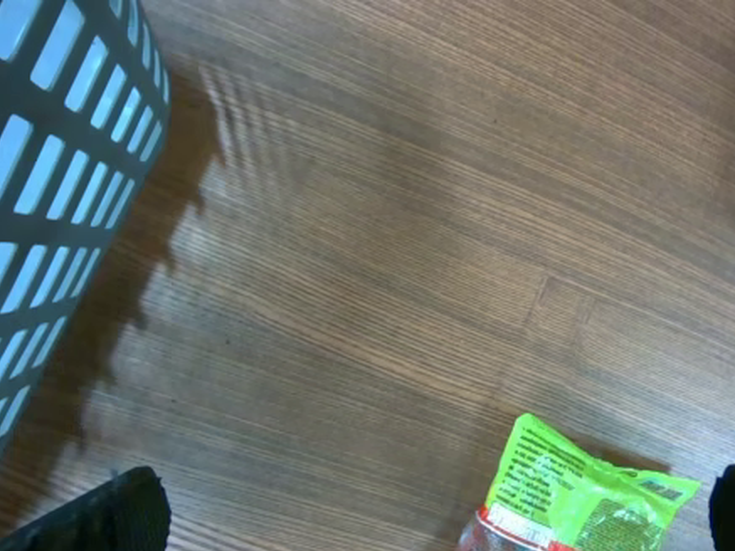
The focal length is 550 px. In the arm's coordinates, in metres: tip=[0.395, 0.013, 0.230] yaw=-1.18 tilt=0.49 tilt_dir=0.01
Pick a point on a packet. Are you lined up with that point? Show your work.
Packet: at (562, 536)
Spot straight below the gripper: (363, 356)
Gap right in the image: about 0.122 m
Gap up in the image: about -0.110 m
Image right, in the arm's axes = (cos(yaw), sin(yaw)) = (cos(-1.18), sin(-1.18)) = (0.381, -0.925)
Image up, in the arm's axes = (-sin(yaw), cos(yaw)) = (0.925, 0.381)
Move = gap right * image right + gap up * image up = 0.122 * (0.381, -0.925) + (-0.110) * (0.925, 0.381) = (-0.055, -0.155) m
New position = tip + move = (0.395, 0.013) + (-0.055, -0.155) = (0.340, -0.142) m
Distance to move = sqrt((-0.055)^2 + (-0.155)^2) = 0.164 m
Lined up (within 0.02 m)? 0.164 >= 0.02, so no
